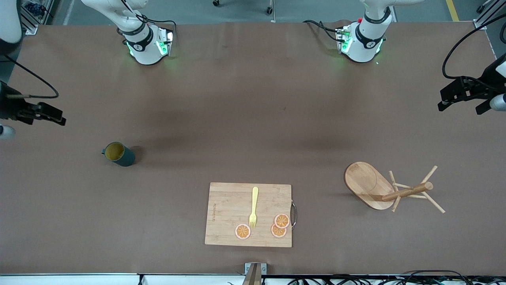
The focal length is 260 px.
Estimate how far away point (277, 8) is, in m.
2.44
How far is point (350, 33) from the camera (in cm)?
125.1
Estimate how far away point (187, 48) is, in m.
1.33
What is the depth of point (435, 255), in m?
0.97
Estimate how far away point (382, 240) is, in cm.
98.9
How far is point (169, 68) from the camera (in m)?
1.28
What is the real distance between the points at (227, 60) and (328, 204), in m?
0.81
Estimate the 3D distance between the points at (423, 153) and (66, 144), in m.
1.55
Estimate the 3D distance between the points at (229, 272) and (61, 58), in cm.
131.1
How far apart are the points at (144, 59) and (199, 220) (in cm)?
80.8
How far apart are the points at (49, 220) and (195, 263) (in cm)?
61.0
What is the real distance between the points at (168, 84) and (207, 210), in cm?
63.4
